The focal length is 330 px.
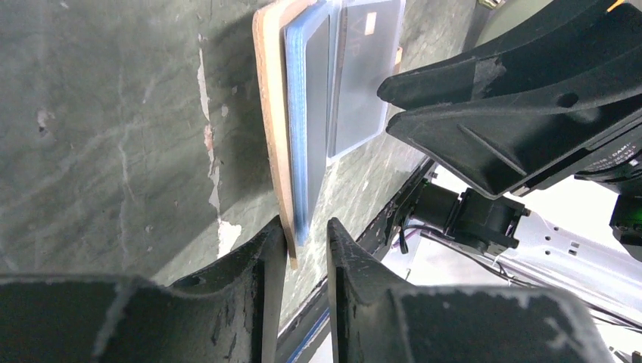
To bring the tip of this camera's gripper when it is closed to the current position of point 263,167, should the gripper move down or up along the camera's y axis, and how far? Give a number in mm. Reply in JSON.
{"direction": "up", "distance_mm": 25}

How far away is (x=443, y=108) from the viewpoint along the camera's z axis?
0.165 m

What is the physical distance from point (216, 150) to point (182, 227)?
3.4cm

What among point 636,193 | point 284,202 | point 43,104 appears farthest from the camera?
point 636,193

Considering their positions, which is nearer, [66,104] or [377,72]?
[66,104]

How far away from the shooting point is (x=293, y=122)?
11.2cm

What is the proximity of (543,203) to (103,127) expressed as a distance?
0.786m

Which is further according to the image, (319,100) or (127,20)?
(319,100)

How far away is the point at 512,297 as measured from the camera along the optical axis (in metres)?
0.033

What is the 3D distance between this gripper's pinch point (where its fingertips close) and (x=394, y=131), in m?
0.068

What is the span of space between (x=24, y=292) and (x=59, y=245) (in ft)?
0.244

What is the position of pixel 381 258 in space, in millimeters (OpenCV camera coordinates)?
(93, 114, 499)

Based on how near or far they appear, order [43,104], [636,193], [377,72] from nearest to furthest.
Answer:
[43,104], [377,72], [636,193]

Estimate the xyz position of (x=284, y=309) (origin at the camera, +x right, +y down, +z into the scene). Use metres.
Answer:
(-0.028, 0.099, 0.255)

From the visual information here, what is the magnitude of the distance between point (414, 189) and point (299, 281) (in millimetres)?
282

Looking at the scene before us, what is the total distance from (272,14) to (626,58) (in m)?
0.155

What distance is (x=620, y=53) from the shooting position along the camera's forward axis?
154 mm

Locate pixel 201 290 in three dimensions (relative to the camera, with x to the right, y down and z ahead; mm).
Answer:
(-25, 23, 69)

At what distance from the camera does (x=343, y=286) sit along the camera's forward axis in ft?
0.240

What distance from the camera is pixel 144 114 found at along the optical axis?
0.328ft

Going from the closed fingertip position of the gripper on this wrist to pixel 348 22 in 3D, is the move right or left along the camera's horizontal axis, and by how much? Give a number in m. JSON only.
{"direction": "right", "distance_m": 0.020}

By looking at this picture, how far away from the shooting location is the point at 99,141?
9.2 cm

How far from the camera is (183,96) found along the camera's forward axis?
0.109 meters

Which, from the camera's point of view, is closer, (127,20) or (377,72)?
(127,20)

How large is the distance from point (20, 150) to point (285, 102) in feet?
0.230

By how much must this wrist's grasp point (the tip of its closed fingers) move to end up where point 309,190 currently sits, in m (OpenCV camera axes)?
(0.002, -0.015, -0.012)

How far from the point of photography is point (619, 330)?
2.357 ft
